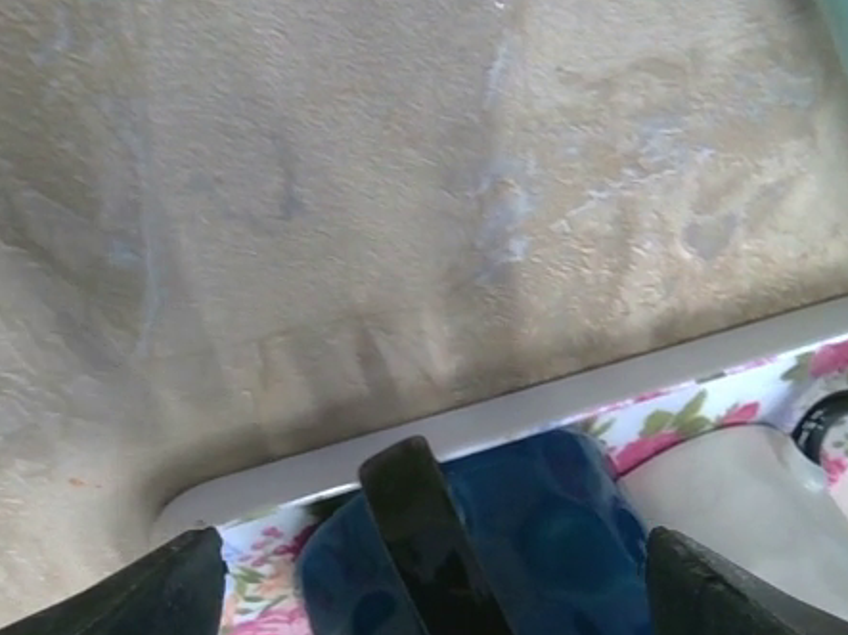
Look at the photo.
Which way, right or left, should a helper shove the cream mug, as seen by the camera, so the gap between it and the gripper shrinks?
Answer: left
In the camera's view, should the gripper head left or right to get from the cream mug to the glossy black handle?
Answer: left
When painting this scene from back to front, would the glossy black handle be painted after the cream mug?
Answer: yes
